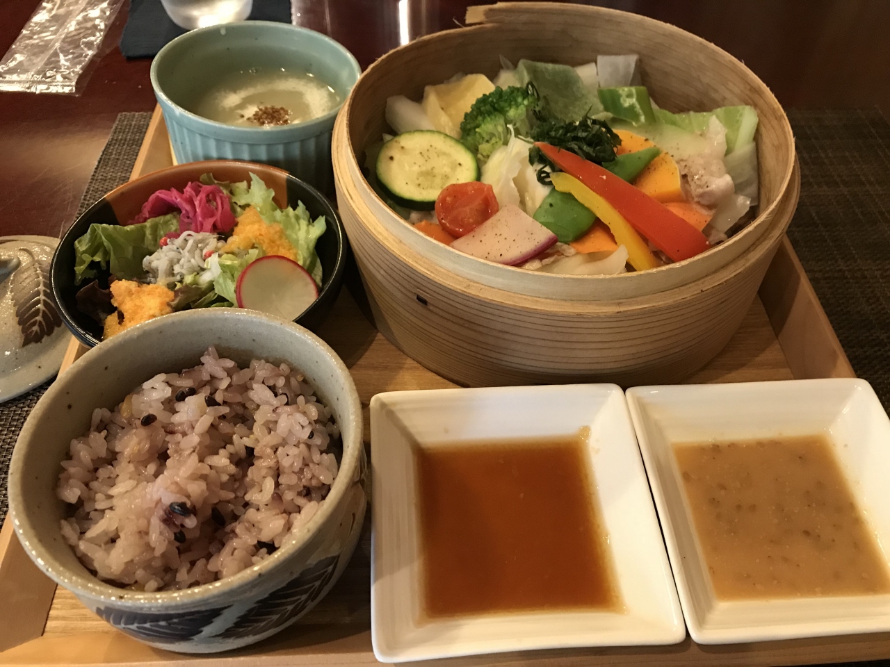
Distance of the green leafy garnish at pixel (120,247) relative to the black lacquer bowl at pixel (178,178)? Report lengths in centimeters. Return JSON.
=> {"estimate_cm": 4.1}
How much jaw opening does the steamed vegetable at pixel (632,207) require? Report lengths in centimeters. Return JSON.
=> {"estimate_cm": 2.1}
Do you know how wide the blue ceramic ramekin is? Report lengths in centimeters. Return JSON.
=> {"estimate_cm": 8.8}
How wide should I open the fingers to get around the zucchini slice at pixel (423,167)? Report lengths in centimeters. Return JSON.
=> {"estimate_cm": 4.3}
